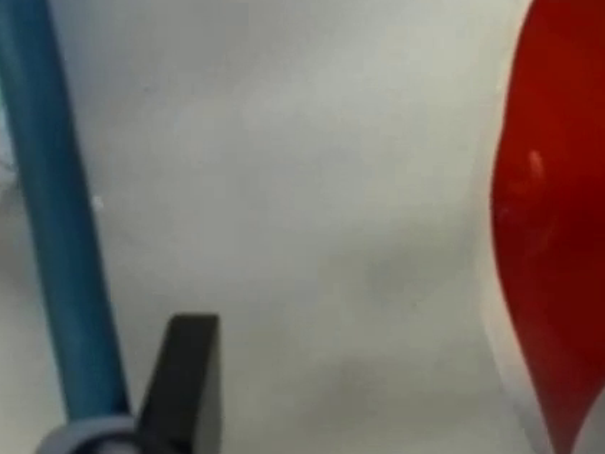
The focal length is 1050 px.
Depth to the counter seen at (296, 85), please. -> 22.1 centimeters.
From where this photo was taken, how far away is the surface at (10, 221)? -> 25.0 centimeters.
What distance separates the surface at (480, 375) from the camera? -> 24.7 centimeters.
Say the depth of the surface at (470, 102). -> 21.6 centimeters.
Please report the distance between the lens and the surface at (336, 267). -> 24.0 centimeters.
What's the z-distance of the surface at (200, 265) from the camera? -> 24.6 centimeters.
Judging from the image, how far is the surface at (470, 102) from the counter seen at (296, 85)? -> 3.6 centimeters.
